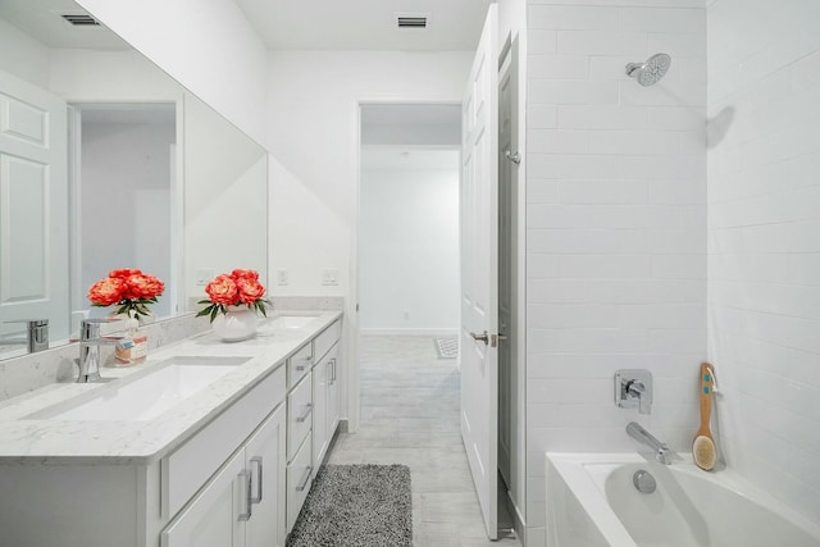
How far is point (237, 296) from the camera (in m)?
1.61
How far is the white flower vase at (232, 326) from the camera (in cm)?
160.0
